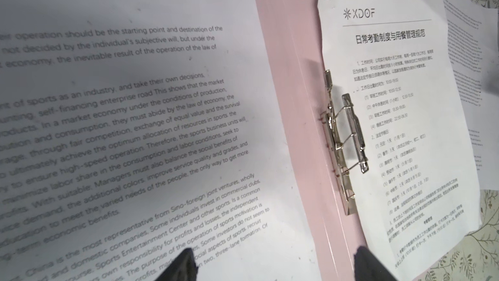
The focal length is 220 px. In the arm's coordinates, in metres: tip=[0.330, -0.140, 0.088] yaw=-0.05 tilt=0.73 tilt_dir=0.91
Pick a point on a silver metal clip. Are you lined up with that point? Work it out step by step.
Silver metal clip: pixel (328, 116)
Where the gripper would land if lowered vertically: (229, 223)
Offset right in the picture ≈ 0.088 m
Offset up in the picture ≈ 0.079 m
Picture right, in the arm's axes = (cos(yaw), sin(yaw)) = (cos(-0.05), sin(-0.05)) = (0.999, -0.050)
Picture up, in the arm's axes = (-sin(yaw), cos(yaw)) = (0.050, 0.999)
Move = offset right · picture right + offset up · picture up = 0.088 · (0.999, -0.050) + 0.079 · (0.050, 0.999) = (0.092, 0.075) m
New position = tip + move = (0.330, -0.140) + (0.092, 0.075) = (0.422, -0.065) m
Length of the move = √(0.092² + 0.075²) = 0.119 m
Lined up (within 0.02 m)? 0.119 ≥ 0.02, so no
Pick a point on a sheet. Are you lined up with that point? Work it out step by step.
Sheet: pixel (386, 61)
Where the gripper would land if lowered vertically: (229, 223)
Offset right in the picture ≈ 0.171 m
Offset up in the picture ≈ 0.143 m
Picture right, in the arm's axes = (cos(yaw), sin(yaw)) = (cos(-0.05), sin(-0.05)) = (0.999, -0.050)
Picture up, in the arm's axes = (-sin(yaw), cos(yaw)) = (0.050, 0.999)
Move = offset right · picture right + offset up · picture up = 0.171 · (0.999, -0.050) + 0.143 · (0.050, 0.999) = (0.178, 0.134) m
New position = tip + move = (0.330, -0.140) + (0.178, 0.134) = (0.508, -0.006) m
Length of the move = √(0.178² + 0.134²) = 0.223 m
Lined up (within 0.02 m)? 0.223 ≥ 0.02, so no
